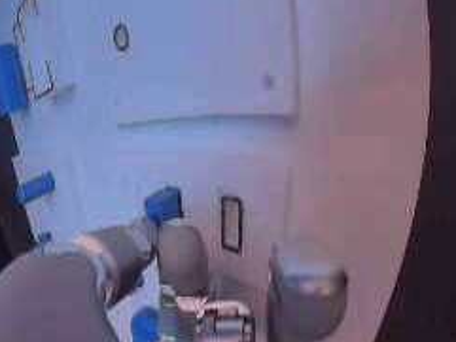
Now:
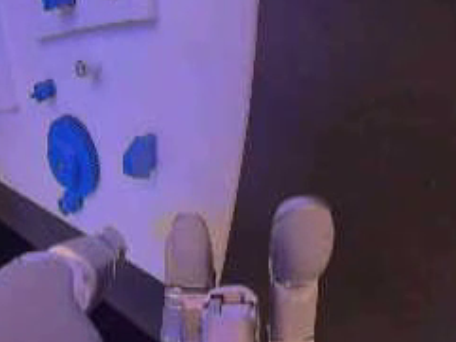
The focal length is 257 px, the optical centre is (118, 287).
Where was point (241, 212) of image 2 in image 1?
out of view
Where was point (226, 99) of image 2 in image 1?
out of view
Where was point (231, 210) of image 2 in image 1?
out of view
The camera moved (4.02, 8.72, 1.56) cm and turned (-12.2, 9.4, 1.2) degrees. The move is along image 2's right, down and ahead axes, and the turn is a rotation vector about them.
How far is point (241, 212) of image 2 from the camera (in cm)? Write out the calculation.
In image 1: out of view, so can't triangulate
Depth ≈ 14.4 cm
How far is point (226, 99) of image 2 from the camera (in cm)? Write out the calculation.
In image 1: out of view, so can't triangulate
Depth ≈ 11.3 cm
